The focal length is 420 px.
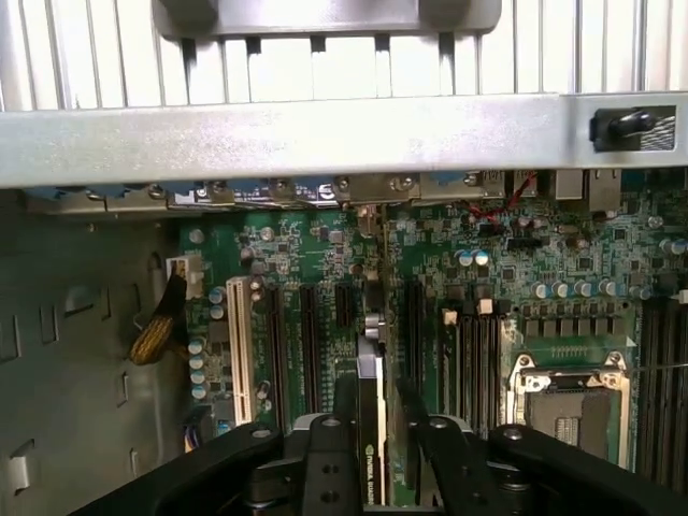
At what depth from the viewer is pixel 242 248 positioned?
0.248m

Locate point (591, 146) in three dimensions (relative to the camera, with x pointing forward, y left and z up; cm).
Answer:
(9.6, -5.7, 2.7)

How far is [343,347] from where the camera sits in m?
0.255

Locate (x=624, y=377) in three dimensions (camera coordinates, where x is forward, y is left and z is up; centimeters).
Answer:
(25.4, -17.1, -7.0)

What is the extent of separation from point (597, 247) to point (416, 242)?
107 millimetres

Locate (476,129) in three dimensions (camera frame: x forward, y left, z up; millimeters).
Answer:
(94, -30, 30)

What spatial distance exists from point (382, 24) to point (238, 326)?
198 millimetres

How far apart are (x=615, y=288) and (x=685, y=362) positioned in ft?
0.223

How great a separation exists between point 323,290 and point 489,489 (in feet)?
0.595

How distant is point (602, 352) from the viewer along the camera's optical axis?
255 millimetres

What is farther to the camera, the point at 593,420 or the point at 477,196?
the point at 593,420

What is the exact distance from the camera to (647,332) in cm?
25.3

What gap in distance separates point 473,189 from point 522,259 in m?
0.131

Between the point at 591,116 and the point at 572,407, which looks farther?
the point at 572,407

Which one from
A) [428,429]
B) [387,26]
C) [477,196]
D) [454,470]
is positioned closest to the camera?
[454,470]

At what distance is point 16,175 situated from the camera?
9.4 centimetres

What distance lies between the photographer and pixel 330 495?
0.253 ft

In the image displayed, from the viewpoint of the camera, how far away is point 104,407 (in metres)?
0.182

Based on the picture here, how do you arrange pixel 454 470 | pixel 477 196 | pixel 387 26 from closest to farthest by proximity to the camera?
pixel 454 470, pixel 477 196, pixel 387 26

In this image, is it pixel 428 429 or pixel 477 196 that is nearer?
pixel 428 429

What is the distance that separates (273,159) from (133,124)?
1.26 inches

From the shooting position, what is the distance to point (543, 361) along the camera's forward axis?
0.256 metres

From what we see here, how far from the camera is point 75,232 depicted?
0.542ft
